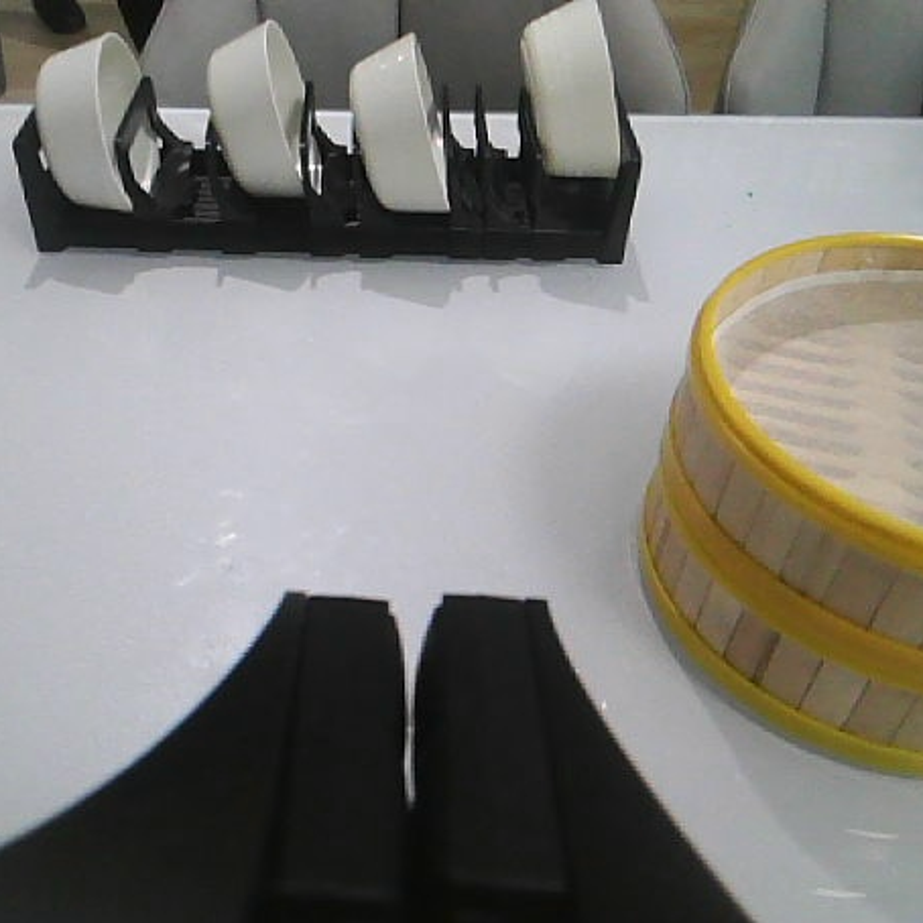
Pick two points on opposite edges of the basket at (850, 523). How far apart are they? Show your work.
Physical size ≈ 23.4 cm
Edges: (851, 236), (851, 759)
Apparent size = 759 - 236 = 523 px
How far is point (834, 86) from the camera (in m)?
0.95
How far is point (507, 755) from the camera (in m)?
0.09
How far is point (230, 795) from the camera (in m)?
0.08
